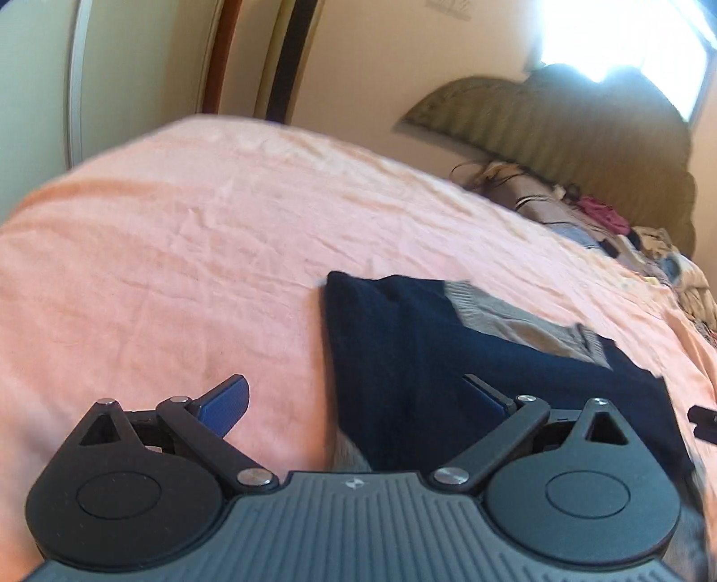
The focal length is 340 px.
farther object (the spot at (356, 33) | the spot at (276, 425)) ... the spot at (356, 33)
camera-to-spot at (571, 187) distance ... 47 inches
the spot at (169, 280) z-depth ... 8 inches
camera range to the spot at (187, 268) ... 8 inches
the spot at (192, 454) depth estimate ... 3 inches
the spot at (290, 351) depth from viewpoint ... 7 inches
dist the spot at (169, 280) to the spot at (356, 33) ... 46 inches
